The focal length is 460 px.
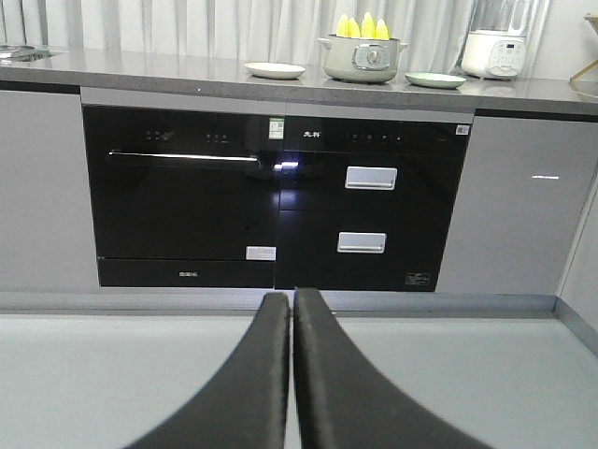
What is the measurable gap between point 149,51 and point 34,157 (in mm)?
736

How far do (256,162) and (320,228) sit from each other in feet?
1.051

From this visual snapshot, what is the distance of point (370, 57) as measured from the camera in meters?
1.417

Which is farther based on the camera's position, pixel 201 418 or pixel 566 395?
pixel 566 395

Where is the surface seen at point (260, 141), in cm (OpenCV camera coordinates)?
(-8.5, -19.4, 141.7)

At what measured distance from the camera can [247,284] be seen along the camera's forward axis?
1.621 m

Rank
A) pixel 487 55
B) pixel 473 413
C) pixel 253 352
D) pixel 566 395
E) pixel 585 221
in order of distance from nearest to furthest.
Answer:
pixel 253 352
pixel 473 413
pixel 566 395
pixel 585 221
pixel 487 55

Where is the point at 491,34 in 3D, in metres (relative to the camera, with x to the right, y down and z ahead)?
(0.775, -0.652, 1.772)

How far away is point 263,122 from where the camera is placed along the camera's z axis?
4.574ft

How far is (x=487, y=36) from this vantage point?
5.843ft

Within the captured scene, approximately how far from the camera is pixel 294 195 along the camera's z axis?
149.8cm

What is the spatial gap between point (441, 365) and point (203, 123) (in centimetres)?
106.2

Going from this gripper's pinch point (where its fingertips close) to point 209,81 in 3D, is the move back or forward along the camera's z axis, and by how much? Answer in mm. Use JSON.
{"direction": "forward", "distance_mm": 1211}

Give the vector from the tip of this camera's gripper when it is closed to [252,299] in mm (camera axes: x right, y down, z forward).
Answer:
(-126, 310, 1528)

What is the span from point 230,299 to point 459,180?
0.883 metres

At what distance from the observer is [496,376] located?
1.447m

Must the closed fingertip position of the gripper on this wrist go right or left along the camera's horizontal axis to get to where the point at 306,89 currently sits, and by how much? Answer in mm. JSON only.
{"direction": "right", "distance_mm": 53}

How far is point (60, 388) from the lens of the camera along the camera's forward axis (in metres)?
1.285

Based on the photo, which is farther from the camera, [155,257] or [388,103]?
[155,257]

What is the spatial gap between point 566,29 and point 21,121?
2.095 meters

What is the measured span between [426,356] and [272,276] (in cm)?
57.2

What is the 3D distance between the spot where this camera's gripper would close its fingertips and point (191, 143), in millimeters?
1333

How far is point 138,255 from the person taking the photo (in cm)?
153.5

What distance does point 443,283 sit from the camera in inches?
66.27

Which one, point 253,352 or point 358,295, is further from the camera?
point 358,295

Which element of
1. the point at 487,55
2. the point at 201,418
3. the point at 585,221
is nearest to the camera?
the point at 201,418

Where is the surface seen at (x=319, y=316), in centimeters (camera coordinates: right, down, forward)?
(0.7, 2.4, 10.0)
